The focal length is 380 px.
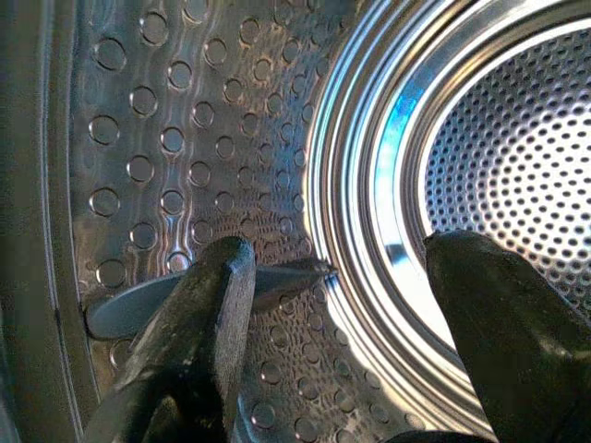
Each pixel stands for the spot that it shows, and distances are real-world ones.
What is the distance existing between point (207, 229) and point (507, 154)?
0.362 metres

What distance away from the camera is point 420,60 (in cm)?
45.7

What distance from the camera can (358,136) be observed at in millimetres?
499

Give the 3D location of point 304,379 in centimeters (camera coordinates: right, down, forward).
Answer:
(0.8, 18.2, 41.7)

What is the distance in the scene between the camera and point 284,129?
0.463 metres

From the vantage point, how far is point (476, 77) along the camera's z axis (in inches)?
17.76

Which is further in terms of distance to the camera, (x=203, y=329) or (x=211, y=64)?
(x=211, y=64)

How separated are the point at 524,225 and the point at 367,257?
0.633ft

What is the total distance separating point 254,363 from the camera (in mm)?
397

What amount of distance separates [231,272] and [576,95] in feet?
1.576

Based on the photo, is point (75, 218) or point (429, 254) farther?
point (75, 218)

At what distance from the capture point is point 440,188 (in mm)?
492

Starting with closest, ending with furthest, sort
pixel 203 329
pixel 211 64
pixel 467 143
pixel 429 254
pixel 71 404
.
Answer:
pixel 203 329, pixel 429 254, pixel 71 404, pixel 211 64, pixel 467 143

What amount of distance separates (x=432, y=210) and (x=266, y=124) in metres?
0.247

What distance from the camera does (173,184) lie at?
0.325 meters

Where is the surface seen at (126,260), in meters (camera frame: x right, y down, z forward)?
(-0.128, 0.032, 0.278)

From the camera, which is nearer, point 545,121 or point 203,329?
point 203,329

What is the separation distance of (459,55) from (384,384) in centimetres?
40.0

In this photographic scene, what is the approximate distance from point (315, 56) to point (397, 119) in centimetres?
13.6

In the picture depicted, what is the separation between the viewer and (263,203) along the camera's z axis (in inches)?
17.97

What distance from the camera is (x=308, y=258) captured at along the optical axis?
49.5 centimetres

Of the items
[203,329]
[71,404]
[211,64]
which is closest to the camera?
[203,329]

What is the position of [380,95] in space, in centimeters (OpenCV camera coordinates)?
(10.8, -15.8, 48.2)
